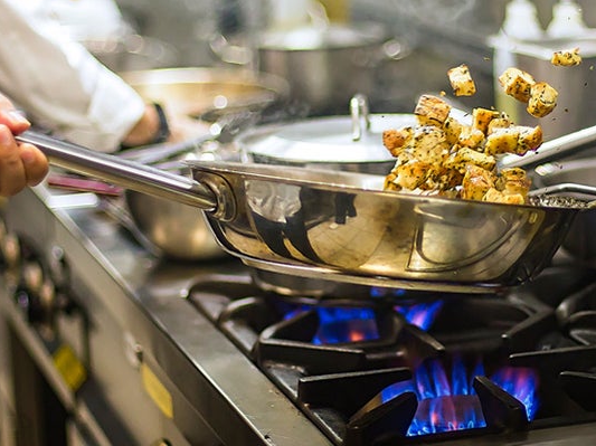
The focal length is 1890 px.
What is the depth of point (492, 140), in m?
1.488
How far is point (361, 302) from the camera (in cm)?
166.2
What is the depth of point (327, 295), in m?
1.669
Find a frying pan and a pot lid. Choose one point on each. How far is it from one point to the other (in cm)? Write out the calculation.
Frying pan: at (356, 220), depth: about 144.0 cm
Pot lid: at (325, 140), depth: about 176.4 cm
Difference in the image plane: about 8.0 cm
Depth difference = 176.4 - 144.0 = 32.4 cm
Distance = sqrt(difference in the image plane^2 + depth difference^2) = sqrt(8.0^2 + 32.4^2) = 33.4 cm
